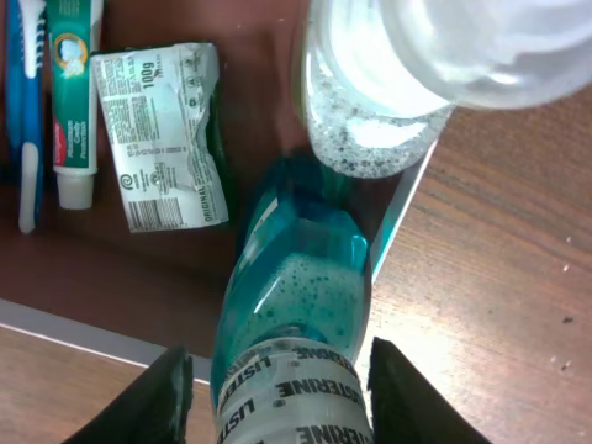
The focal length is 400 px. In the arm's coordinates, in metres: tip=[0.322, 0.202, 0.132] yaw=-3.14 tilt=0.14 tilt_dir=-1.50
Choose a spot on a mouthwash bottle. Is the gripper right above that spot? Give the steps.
Mouthwash bottle: pixel (285, 386)
Where the gripper would land: (267, 210)
Offset right in the image ≈ 0.004 m
Offset up in the image ≈ 0.011 m (measured parallel to the ground, though from here the point appears below the landing spot)
Image right, in the arm's axes = (cos(yaw), sin(yaw)) = (cos(-3.14), sin(-3.14)) = (-1.000, -0.002)
Image up, in the arm's axes = (-sin(yaw), cos(yaw)) = (0.002, -1.000)
Move = offset right × image right + offset up × image up = 0.004 × (-1.000, -0.002) + 0.011 × (0.002, -1.000) = (-0.004, -0.011) m
New position = tip + move = (0.322, 0.202) + (-0.004, -0.011) = (0.318, 0.191) m
Length of the move = √((-0.004)² + (-0.011)²) = 0.012 m
Lined up (within 0.02 m)? 0.012 < 0.02, so yes
